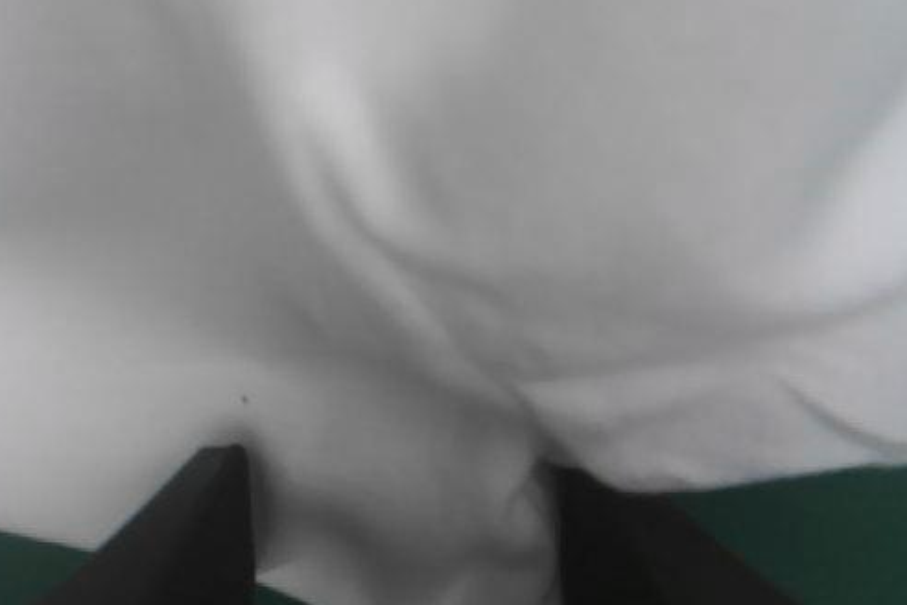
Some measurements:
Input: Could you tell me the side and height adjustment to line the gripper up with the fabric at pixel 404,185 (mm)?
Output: right 0, up 44
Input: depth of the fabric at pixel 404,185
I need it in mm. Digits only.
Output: 110
